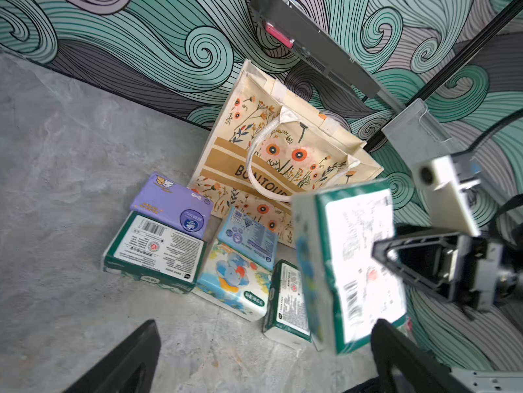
Looking at the image, how far left or right of the fingertips is the green-white pack at (345, 216) in centimetres? Number only. Count right as positive. -> +7.1
What is the projected distance from the fingertips to the green-white pack at (345, 216) along the approach direction in centimetres? Number only. -> 10.7
What left-right shift would put the TCP in line with the purple pack at (166, 201) in centimetres? Number only. Positive means right. -> -18.7
how far ahead along the gripper direction is the purple pack at (166, 201)
(Unit: centimetres) Number only. -> 30.8
